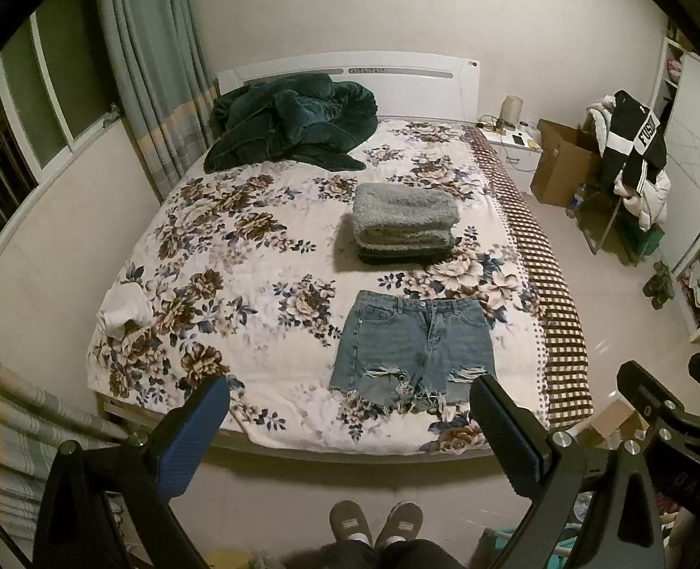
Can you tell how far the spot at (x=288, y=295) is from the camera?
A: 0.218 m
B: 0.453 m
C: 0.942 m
C
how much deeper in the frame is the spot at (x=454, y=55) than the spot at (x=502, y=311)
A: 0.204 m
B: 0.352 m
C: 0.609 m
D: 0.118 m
C
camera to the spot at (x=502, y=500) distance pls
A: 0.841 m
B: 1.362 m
A
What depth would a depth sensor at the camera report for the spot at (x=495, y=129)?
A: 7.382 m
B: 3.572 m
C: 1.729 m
C
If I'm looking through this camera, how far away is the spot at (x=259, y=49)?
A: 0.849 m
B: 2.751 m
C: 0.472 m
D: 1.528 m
D
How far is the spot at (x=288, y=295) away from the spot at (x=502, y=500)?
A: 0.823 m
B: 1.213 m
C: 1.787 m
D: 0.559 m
B
